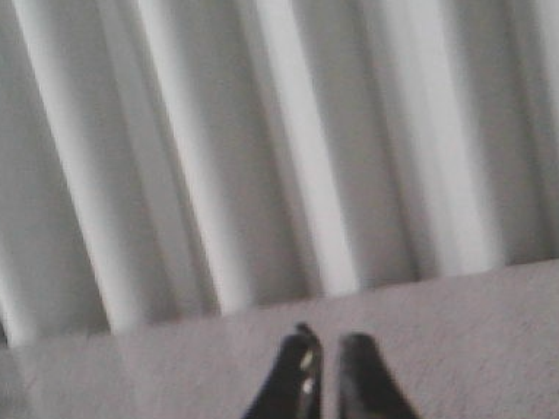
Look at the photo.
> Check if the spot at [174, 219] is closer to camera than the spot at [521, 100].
no
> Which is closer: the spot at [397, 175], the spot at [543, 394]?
Looking at the spot at [397, 175] and the spot at [543, 394], what sits nearer the lens is the spot at [543, 394].
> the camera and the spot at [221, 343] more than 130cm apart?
no
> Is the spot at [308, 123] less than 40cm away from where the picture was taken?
no
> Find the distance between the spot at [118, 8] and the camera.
From the lens, the spot at [118, 8] is about 71.2cm away.
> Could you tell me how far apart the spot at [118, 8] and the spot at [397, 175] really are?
Between the spot at [118, 8] and the spot at [397, 175], the distance is 32.0cm.
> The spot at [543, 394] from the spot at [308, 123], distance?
The spot at [308, 123] lies at a distance from the spot at [543, 394] of about 33.4cm.
